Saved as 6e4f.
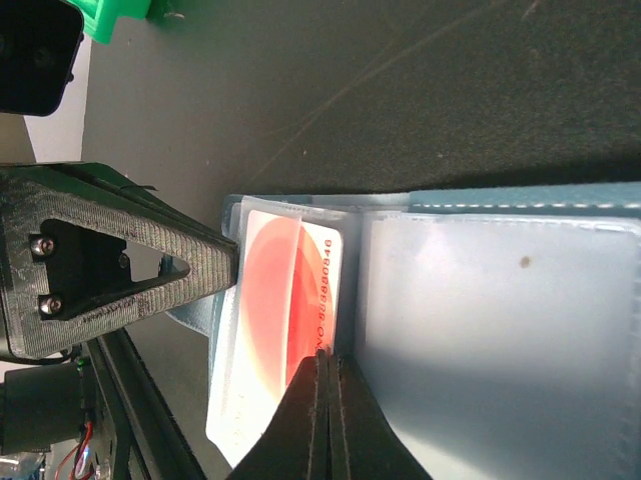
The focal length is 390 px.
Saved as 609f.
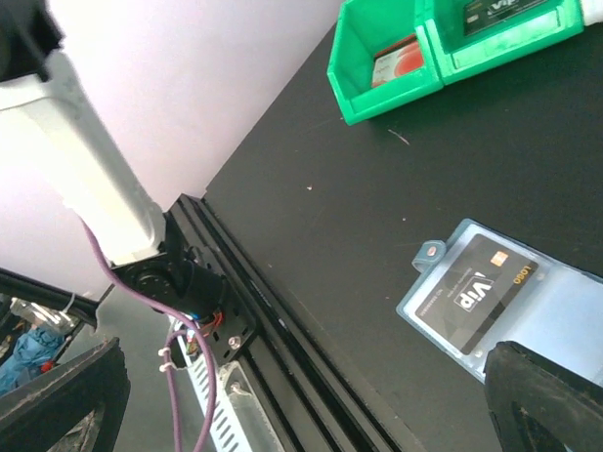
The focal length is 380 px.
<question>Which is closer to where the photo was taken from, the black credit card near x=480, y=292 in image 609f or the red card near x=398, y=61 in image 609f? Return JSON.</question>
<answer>{"answer": "black credit card"}</answer>
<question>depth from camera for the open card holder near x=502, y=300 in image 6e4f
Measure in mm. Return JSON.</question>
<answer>{"answer_mm": 75}</answer>
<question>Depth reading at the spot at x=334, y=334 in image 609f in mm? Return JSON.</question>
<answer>{"answer_mm": 372}</answer>
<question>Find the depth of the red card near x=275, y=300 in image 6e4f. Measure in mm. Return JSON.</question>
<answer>{"answer_mm": 113}</answer>
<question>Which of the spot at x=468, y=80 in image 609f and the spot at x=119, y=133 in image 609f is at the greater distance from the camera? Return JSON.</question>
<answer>{"answer": "spot at x=119, y=133 in image 609f"}</answer>
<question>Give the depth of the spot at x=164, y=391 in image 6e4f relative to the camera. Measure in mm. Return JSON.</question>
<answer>{"answer_mm": 223}</answer>
